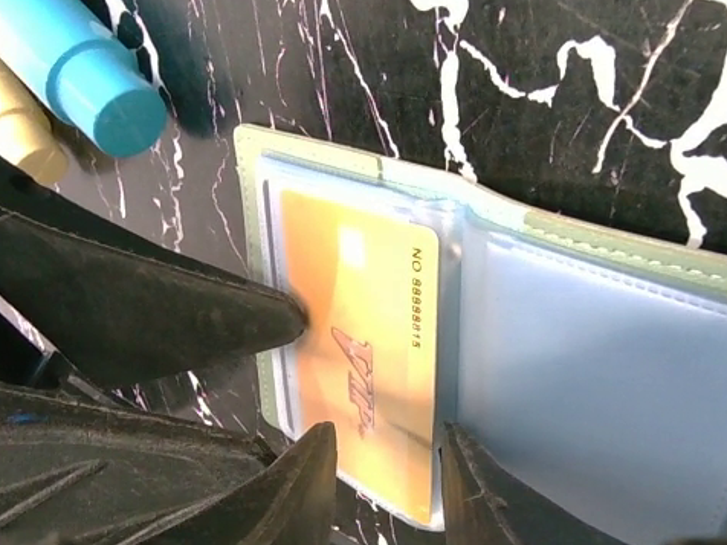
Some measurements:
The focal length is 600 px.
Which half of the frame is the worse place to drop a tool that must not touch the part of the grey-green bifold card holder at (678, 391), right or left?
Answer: Right.
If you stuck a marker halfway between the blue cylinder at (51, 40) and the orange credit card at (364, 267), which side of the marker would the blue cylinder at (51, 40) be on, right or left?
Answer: Left.
